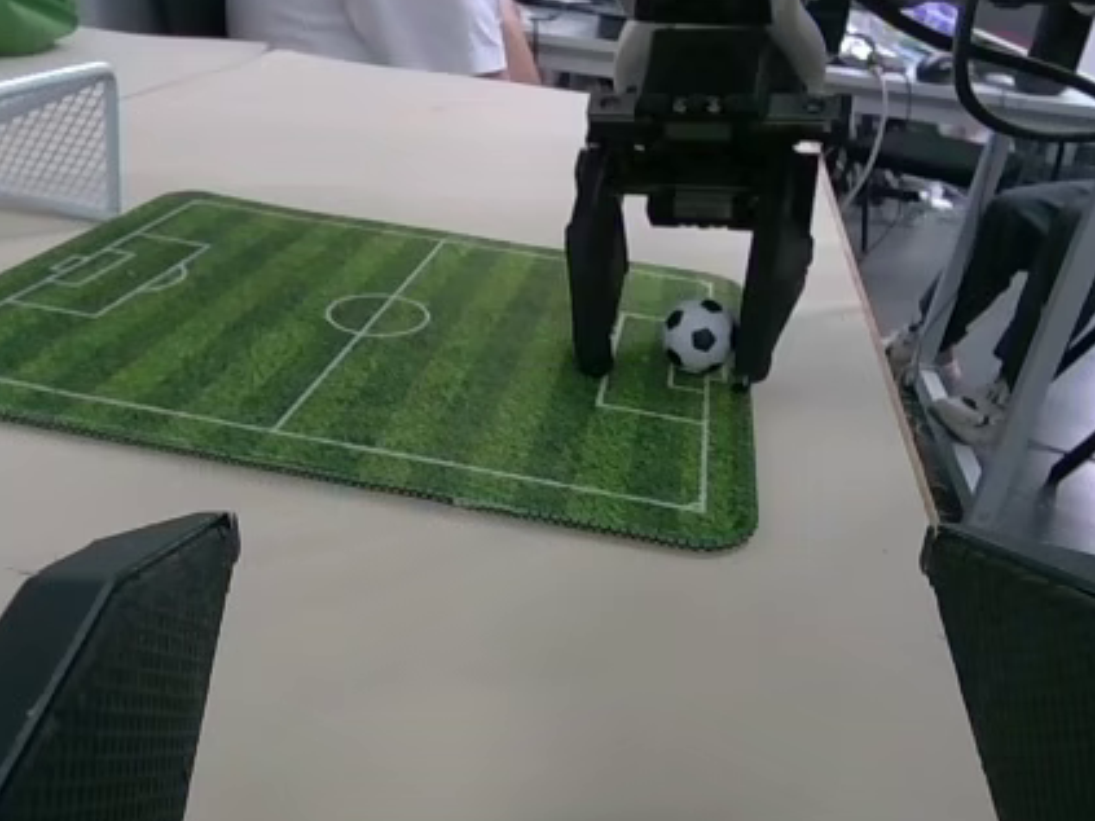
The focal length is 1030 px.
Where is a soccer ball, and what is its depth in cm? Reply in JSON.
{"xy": [697, 330], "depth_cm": 30.2}
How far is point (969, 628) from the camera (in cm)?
9.4
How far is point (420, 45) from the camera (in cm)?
114.5
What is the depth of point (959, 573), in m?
0.097
